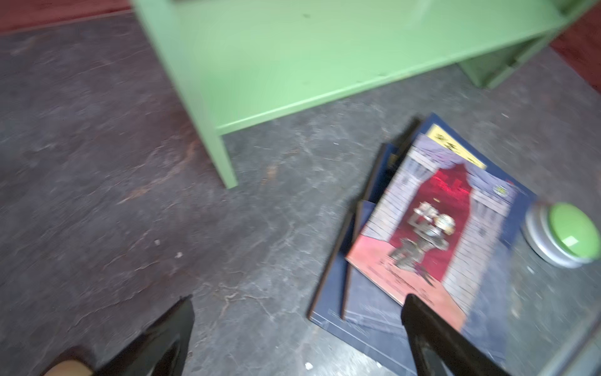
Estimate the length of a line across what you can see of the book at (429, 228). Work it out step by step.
Actual size: about 17.2 cm
Edges: (373, 214), (510, 249)
Apparent size = sqrt((510 - 373)^2 + (249 - 214)^2) = 141 px
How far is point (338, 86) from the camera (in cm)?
18.7
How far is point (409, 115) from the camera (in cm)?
36.1
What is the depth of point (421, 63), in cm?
21.6
